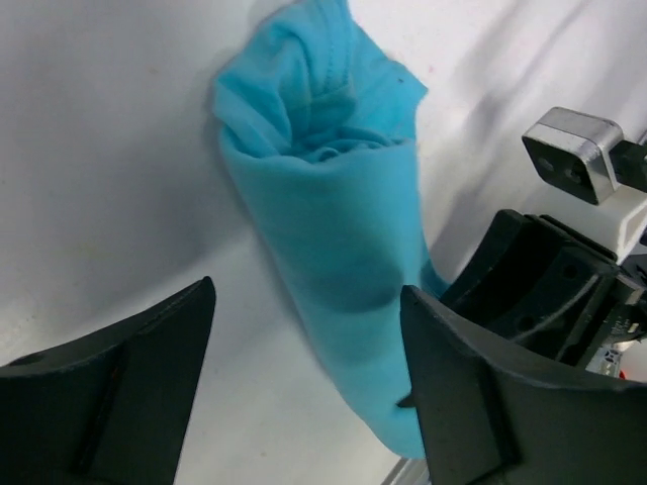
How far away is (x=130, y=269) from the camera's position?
147mm

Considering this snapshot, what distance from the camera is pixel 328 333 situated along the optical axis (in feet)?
0.57

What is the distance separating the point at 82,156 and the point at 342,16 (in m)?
0.10

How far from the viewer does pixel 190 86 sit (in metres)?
0.14

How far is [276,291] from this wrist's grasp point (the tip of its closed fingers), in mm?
50

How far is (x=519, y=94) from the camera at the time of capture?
27.7cm

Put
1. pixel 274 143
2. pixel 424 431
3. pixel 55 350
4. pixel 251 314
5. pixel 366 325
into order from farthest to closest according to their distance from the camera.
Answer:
1. pixel 251 314
2. pixel 366 325
3. pixel 274 143
4. pixel 424 431
5. pixel 55 350

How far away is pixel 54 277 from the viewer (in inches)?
5.19

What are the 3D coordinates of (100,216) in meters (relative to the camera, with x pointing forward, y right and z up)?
(0.135, -0.076, 0.010)

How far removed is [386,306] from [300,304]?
37 millimetres

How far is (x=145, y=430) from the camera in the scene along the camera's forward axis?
0.09 m

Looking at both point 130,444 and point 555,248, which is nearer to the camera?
point 130,444

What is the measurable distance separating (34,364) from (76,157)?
0.08 meters

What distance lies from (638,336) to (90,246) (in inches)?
11.55

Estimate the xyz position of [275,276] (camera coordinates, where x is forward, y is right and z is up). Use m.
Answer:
(0.193, -0.023, -0.015)

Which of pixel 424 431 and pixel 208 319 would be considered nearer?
pixel 424 431

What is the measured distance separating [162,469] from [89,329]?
66 mm

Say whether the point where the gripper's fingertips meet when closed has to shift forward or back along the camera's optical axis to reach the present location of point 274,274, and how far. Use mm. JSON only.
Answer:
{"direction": "forward", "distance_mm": 42}

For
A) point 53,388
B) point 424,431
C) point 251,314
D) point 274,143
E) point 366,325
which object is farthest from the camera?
point 251,314

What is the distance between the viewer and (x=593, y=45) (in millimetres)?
325

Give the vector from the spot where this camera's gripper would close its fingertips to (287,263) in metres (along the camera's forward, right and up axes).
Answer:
(0.004, -0.007, 0.011)

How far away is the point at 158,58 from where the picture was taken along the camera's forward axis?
5.11 inches

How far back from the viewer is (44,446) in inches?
2.48

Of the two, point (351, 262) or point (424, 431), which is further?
point (351, 262)

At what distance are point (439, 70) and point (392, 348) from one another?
0.15 m

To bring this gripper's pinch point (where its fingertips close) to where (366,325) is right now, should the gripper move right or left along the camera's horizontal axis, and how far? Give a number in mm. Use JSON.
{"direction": "right", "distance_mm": 25}

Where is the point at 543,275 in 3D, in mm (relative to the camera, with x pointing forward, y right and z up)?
(199, 112, -15)
